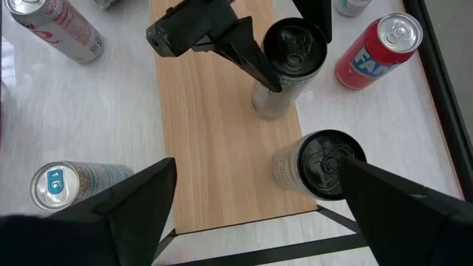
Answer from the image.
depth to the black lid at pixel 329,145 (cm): 18.9
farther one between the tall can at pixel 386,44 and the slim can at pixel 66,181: tall can
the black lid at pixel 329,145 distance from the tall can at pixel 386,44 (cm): 18.9
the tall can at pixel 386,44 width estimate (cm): 6.2
